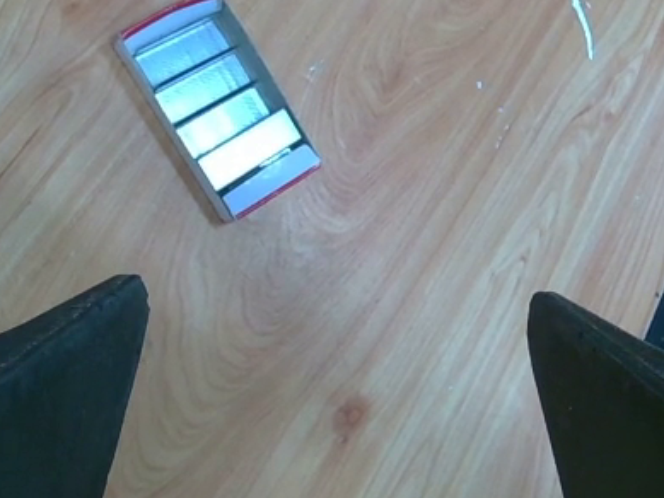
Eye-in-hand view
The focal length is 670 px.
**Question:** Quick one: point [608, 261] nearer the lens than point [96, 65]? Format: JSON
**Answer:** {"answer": false}

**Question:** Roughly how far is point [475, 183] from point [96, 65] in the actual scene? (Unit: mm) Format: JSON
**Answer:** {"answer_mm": 150}

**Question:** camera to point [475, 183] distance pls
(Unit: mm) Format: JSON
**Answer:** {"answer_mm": 270}

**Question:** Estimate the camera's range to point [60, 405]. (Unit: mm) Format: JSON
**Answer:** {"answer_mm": 108}

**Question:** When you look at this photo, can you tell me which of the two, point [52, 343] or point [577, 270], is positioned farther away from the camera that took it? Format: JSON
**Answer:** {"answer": "point [577, 270]"}

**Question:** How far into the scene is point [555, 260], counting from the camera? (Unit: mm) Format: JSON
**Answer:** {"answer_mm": 288}

